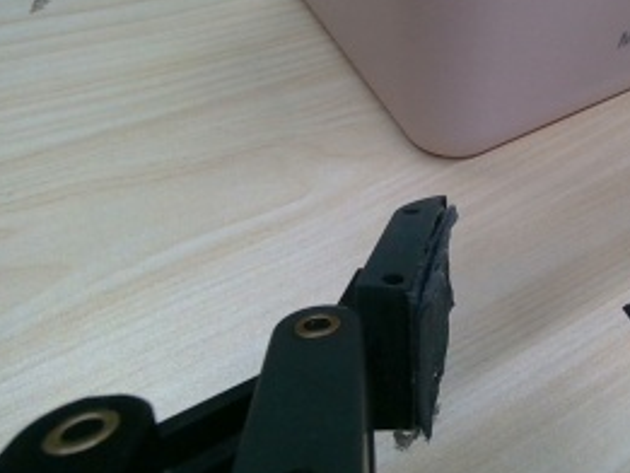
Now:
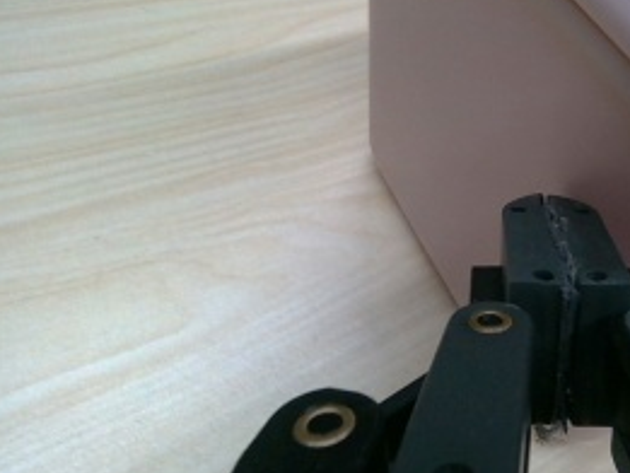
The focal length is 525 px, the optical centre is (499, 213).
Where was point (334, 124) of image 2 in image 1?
hidden
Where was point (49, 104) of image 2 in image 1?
[161, 27]
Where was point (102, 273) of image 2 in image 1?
[228, 156]
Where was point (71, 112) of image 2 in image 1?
[180, 32]
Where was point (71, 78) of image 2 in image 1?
[176, 5]
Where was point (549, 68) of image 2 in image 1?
out of view
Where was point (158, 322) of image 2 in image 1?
[282, 192]
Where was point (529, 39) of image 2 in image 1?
out of view
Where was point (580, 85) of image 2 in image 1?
out of view
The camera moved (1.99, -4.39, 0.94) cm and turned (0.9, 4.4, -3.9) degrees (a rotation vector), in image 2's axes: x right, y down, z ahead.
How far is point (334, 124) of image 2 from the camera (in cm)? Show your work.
In image 1: hidden, so can't triangulate
Estimated depth ~ 22.5 cm
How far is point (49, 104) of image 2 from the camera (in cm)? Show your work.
In image 1: (161, 27)
Lens distortion: small
Without the rotation = (161, 27) rotated by (-0.9, -4.4, 3.9) degrees = (117, 2)
Parallax in y = 2 - 104 = -102 px
Pixels from centre = 2 - 213 = -211 px
Depth = (focal length * move down - pixels from centre * move ahead) / parallax = (525 * (-4.39) - (-211) * 0.94) / (-102) = (-2304.75 - (-198.34)) / (-102) = -2106.41 / (-102) = 20.7 cm
